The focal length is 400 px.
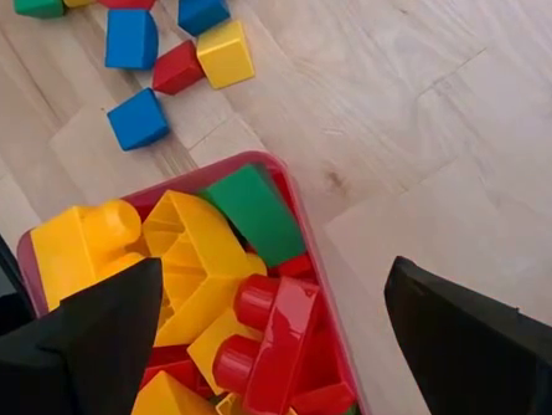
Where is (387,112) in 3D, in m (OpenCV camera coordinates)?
(0.070, -0.060, 0.260)

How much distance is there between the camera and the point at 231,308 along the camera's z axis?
0.746 ft

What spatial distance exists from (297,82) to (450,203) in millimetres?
124

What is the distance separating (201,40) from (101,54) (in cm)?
9.1

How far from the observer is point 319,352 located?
21.4cm

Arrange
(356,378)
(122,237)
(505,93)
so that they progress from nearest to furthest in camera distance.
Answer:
(122,237) → (505,93) → (356,378)

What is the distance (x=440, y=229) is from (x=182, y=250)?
0.16 metres

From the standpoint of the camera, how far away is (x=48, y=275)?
213mm

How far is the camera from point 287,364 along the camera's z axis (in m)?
0.20

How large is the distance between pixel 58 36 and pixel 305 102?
0.666ft

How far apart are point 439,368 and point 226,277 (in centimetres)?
13.8

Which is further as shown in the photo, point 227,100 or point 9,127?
point 9,127

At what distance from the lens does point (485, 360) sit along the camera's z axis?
0.07m

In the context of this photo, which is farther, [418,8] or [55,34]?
[55,34]

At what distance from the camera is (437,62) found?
0.25m

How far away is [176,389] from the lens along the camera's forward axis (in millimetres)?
217

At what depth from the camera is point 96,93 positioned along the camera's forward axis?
30.0 centimetres

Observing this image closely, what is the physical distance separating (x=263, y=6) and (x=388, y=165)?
0.440 feet

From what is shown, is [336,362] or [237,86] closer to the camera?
[336,362]

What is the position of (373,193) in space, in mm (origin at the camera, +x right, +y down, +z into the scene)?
(63, -9, 268)

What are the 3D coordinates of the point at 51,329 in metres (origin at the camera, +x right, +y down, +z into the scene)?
(-0.036, 0.020, 0.062)

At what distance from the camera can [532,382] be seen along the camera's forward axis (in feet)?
0.21

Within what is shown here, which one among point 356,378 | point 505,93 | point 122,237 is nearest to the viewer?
point 122,237
